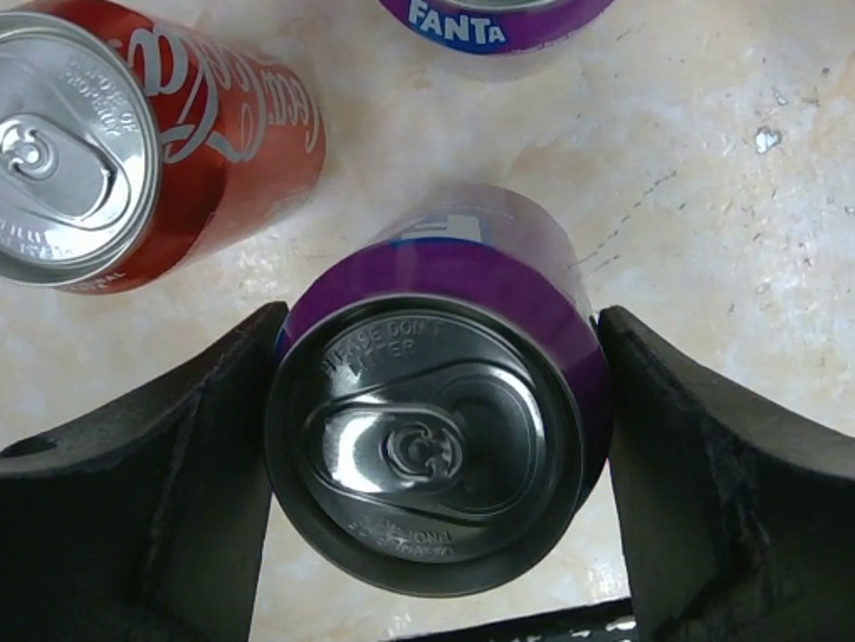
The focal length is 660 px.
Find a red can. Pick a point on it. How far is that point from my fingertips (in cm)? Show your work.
Where the fingertips would meet: pixel (446, 324), depth: about 14.9 cm
Red can: pixel (94, 145), depth: about 12.7 cm
Forward = object depth - fingertip depth = 12.7 - 14.9 = -2.2 cm
Right of the fingertips: about -6.9 cm
Down from the fingertips: about -3.8 cm
Distance = sqrt(forward^2 + right^2 + down^2) = sqrt((-2.2)^2 + (-6.9)^2 + (-3.8)^2) = 8.2 cm
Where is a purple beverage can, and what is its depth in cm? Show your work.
Pixel: (439, 422)
Opposite edges: (266, 450), (600, 348)
Span in pixels = sqrt((600 - 266)^2 + (450 - 348)^2) = 349 px
True span: about 6.0 cm
Depth = focal length * true span / span in pixels = 660 * 6.0 / 349 = 11.3 cm
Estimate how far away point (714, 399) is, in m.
0.091
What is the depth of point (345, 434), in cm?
10.7
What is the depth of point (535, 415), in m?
0.104
